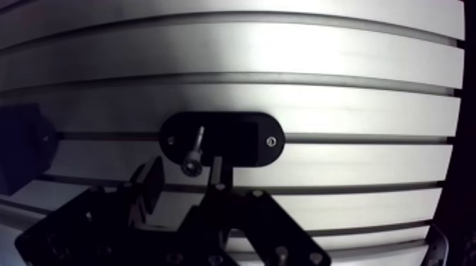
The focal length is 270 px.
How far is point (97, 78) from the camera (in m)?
0.219
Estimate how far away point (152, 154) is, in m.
0.237
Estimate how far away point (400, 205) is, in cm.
24.0
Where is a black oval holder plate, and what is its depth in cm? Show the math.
Location: (239, 133)
Opposite edges: (159, 138), (284, 140)
Size in pixels = sqrt((284 - 159)**2 + (140 - 138)**2) = 125 px
Actual size ~ 10.3 cm
Depth = focal length * actual size / size in pixels = 270 * 10.3 / 125 = 22.2 cm
